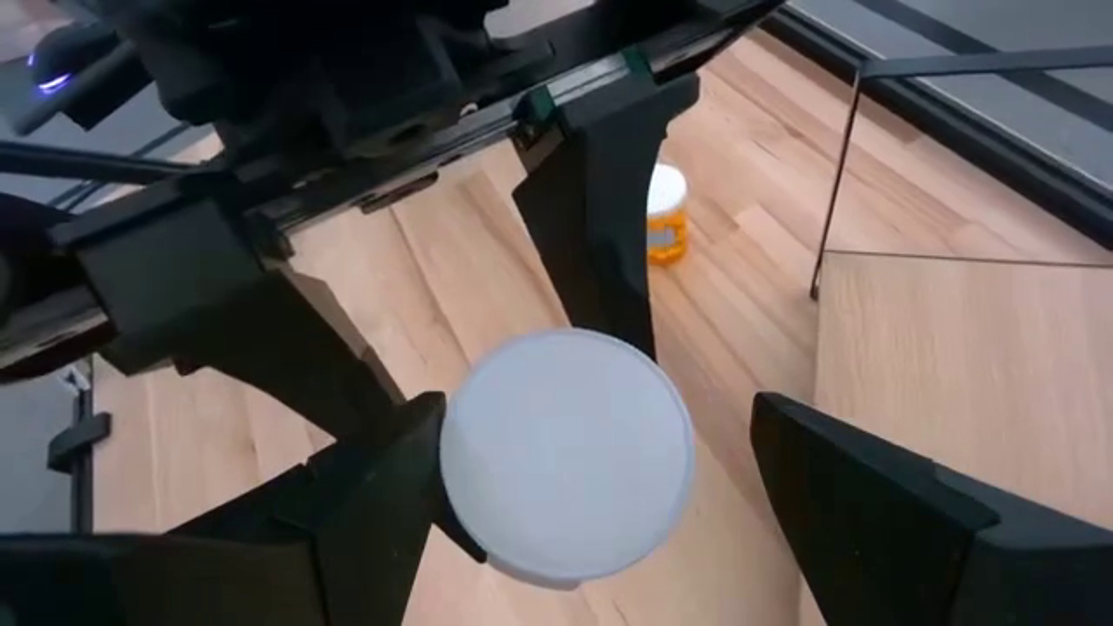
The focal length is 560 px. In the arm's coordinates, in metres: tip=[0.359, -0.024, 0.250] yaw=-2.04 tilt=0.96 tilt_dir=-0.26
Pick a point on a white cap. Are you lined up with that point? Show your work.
White cap: at (566, 437)
Spot straight below the gripper: (605, 412)
Offset right in the picture ≈ -0.005 m
Offset up in the picture ≈ -0.008 m
Picture right, in the arm's axes = (cos(yaw), sin(yaw)) = (cos(-2.04), sin(-2.04)) = (-0.452, -0.892)
Picture up, in the arm's axes = (-sin(yaw), cos(yaw)) = (0.892, -0.452)
Move = offset right × picture right + offset up × picture up = -0.005 × (-0.452, -0.892) + (-0.008) × (0.892, -0.452) = (-0.005, 0.008) m
Target = tip + move = (0.359, -0.024) + (-0.005, 0.008) = (0.354, -0.016) m
Distance to move = √((-0.005)² + 0.008²) = 0.009 m
Lined up (within 0.02 m)? 0.009 < 0.02, so yes
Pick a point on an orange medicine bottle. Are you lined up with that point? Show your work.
Orange medicine bottle: at (666, 219)
Spot straight below the gripper: (605, 412)
Offset right in the picture ≈ 0.013 m
Offset up in the picture ≈ 0.220 m
Picture right, in the arm's axes = (cos(yaw), sin(yaw)) = (cos(-2.04), sin(-2.04)) = (-0.452, -0.892)
Picture up, in the arm's axes = (-sin(yaw), cos(yaw)) = (0.892, -0.452)
Move = offset right × picture right + offset up × picture up = 0.013 × (-0.452, -0.892) + 0.220 × (0.892, -0.452) = (0.190, -0.111) m
Target = tip + move = (0.359, -0.024) + (0.190, -0.111) = (0.549, -0.135) m
Distance to move = √(0.190² + (-0.111)²) = 0.220 m
Lined up (within 0.02 m)? 0.220 ≥ 0.02, so no
